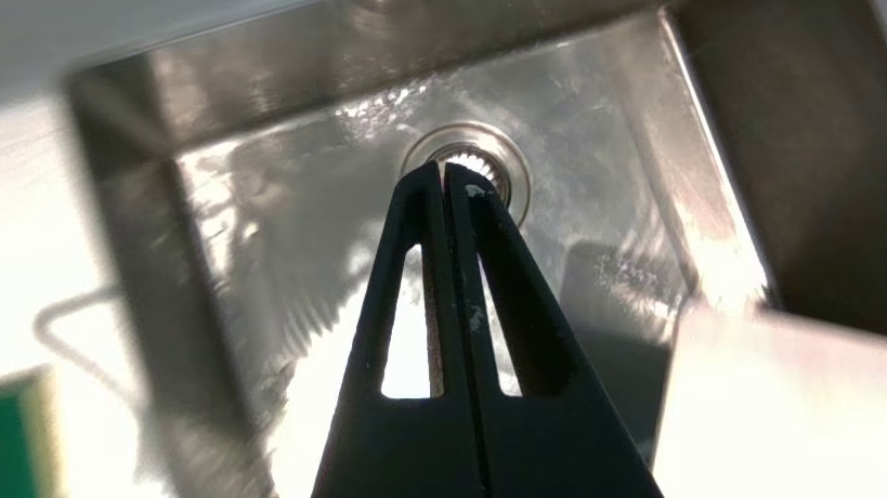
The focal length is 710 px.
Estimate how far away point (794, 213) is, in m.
0.587
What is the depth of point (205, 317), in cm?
56.9
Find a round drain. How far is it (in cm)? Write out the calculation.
Pixel: (469, 144)
Endpoints: (420, 139), (529, 186)
Span in the image = sqrt((529 - 420)**2 + (186 - 139)**2) = 119 px
Physical span ~ 10.9 cm
Distance from the camera = focal length * physical span / span in the image = 710 * 10.9 / 119 = 65.0 cm
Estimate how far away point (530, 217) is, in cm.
64.4
